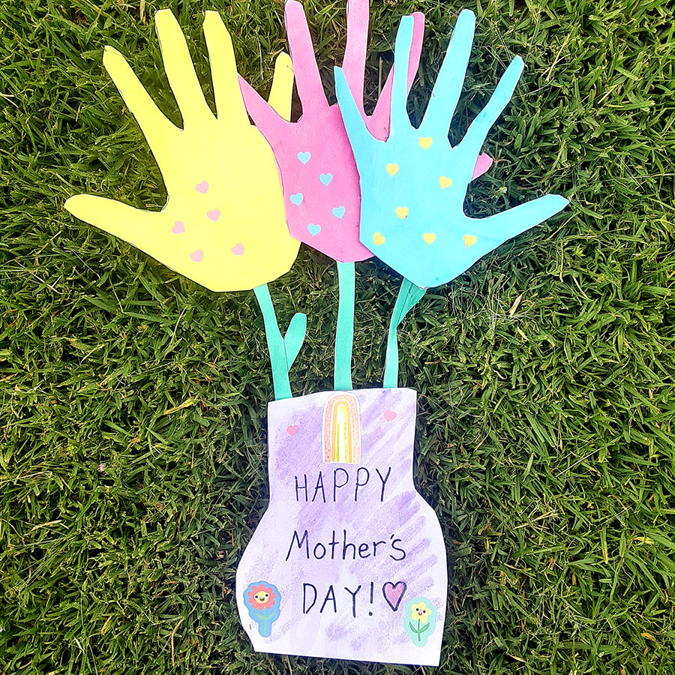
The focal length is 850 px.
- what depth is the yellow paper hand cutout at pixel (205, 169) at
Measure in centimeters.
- 51.5 centimeters
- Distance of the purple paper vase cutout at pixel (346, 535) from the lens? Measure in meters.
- 0.520 meters
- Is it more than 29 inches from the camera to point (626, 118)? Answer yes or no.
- no
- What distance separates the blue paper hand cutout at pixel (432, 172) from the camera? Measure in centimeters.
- 51.2 centimeters
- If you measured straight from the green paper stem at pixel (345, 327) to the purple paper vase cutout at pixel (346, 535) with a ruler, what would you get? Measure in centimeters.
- 12.7 centimeters
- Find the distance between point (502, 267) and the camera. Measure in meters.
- 0.546 meters
